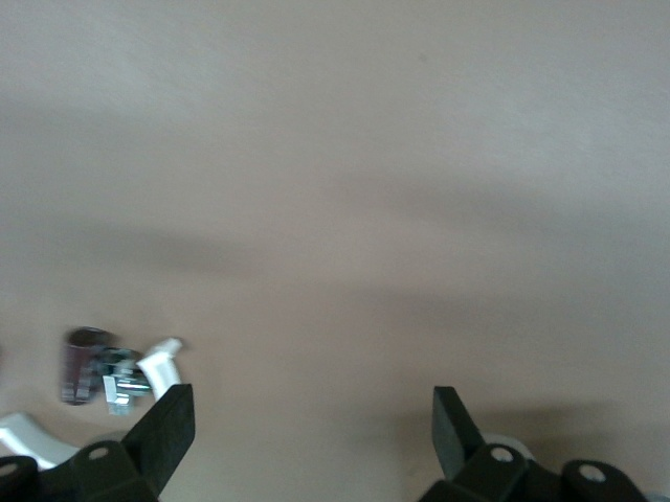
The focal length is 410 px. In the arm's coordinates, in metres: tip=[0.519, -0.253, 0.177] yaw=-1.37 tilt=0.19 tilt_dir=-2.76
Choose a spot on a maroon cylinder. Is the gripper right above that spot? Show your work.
Maroon cylinder: at (85, 342)
Going straight down, the gripper lands at: (317, 270)
Error right in the picture: about -0.196 m
Error up in the picture: about -0.053 m
Picture right, in the arm's axes = (cos(yaw), sin(yaw)) = (cos(-1.37), sin(-1.37)) = (0.199, -0.980)
Picture up, in the arm's axes = (-sin(yaw), cos(yaw)) = (0.980, 0.199)
Move = error right * picture right + error up * picture up = -0.196 * (0.199, -0.980) + (-0.053) * (0.980, 0.199) = (-0.091, 0.182) m
Goal = tip + move = (0.519, -0.253) + (-0.091, 0.182) = (0.428, -0.071) m
Distance to move = sqrt((-0.091)^2 + 0.182^2) = 0.203 m
Lined up (within 0.02 m)? 0.203 >= 0.02, so no
